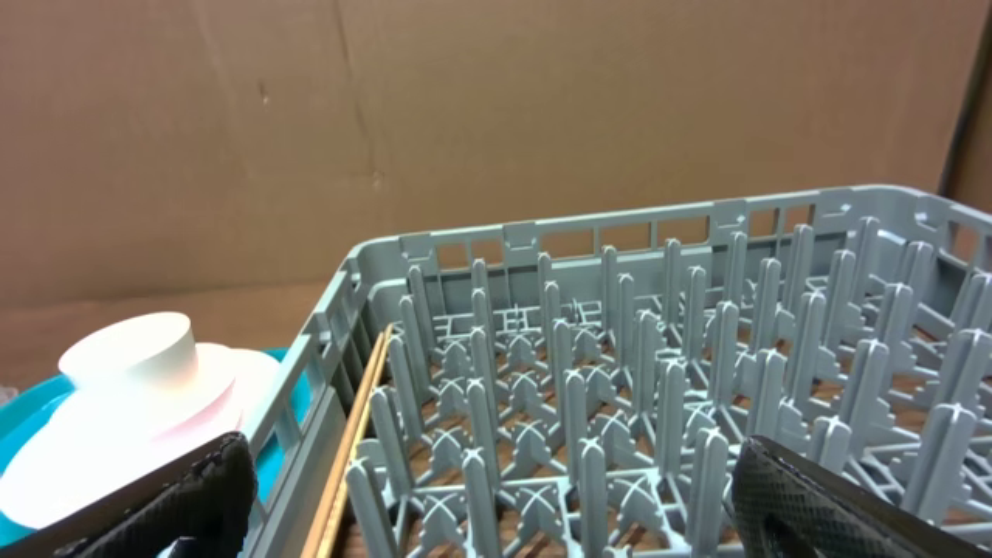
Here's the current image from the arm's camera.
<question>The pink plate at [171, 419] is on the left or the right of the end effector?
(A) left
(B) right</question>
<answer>(A)</answer>
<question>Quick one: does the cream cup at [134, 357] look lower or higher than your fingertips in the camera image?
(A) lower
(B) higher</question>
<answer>(B)</answer>
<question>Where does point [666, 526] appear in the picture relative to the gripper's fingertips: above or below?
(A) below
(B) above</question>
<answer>(A)</answer>
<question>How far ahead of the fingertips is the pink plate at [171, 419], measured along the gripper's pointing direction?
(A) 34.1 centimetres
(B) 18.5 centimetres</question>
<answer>(B)</answer>
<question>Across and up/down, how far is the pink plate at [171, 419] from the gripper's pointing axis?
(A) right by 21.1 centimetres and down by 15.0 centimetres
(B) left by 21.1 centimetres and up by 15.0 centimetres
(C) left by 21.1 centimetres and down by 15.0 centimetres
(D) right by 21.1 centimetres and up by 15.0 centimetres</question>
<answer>(C)</answer>
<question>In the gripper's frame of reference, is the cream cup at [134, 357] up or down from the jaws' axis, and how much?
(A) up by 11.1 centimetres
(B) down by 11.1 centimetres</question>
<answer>(B)</answer>
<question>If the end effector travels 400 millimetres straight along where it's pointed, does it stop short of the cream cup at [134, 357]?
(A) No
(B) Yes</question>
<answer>(A)</answer>
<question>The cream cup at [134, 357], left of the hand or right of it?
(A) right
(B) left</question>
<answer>(B)</answer>
